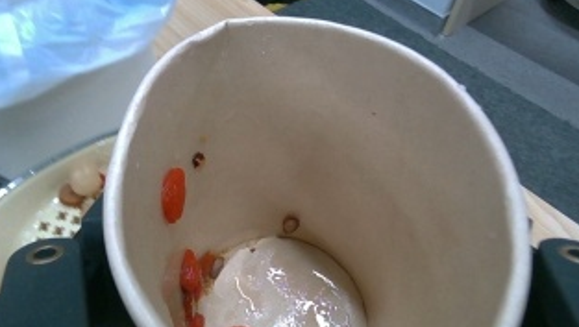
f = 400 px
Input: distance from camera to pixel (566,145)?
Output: ~128.6 centimeters
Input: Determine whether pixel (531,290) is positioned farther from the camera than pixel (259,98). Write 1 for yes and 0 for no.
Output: 0
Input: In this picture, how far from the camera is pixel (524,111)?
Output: ~135.9 centimeters
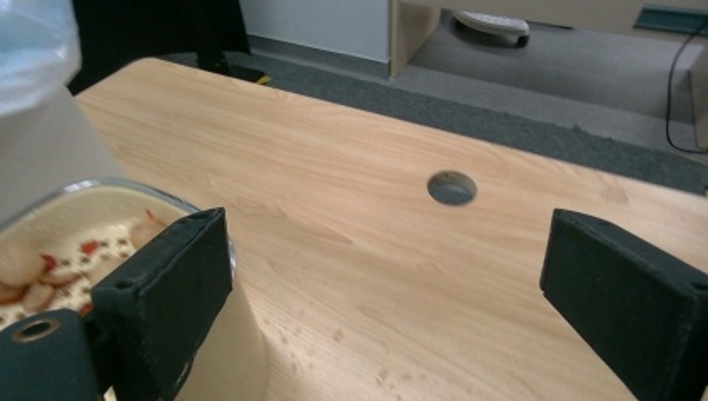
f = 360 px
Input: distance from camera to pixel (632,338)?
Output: ~6.8 centimeters
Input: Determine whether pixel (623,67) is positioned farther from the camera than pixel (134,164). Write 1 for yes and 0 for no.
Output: 1
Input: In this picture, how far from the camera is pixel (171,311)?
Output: ~6.7 centimeters
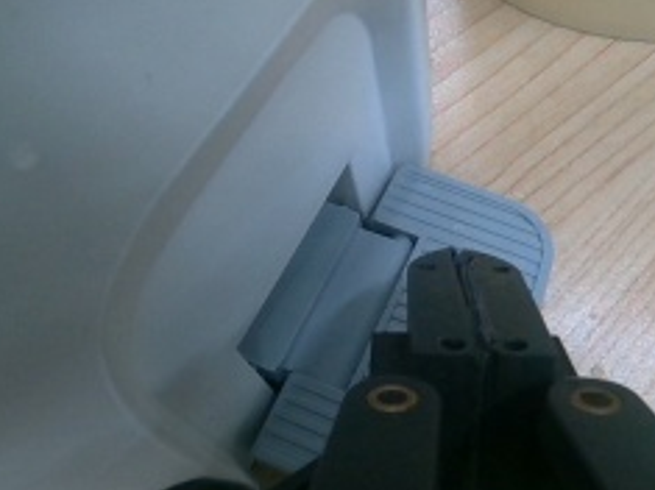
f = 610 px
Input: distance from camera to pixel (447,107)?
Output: ~16.1 centimeters
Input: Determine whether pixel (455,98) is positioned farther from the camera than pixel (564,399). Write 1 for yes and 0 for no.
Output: 1
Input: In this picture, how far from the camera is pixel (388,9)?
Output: ~10.1 centimeters
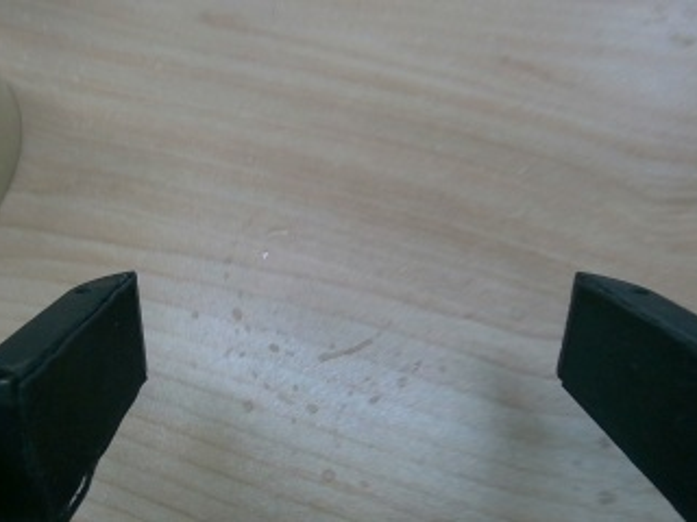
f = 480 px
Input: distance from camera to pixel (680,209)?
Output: ~14.3 centimeters
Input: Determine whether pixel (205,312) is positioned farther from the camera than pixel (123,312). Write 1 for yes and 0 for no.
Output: 1
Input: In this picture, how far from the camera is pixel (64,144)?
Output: ~15.7 centimeters
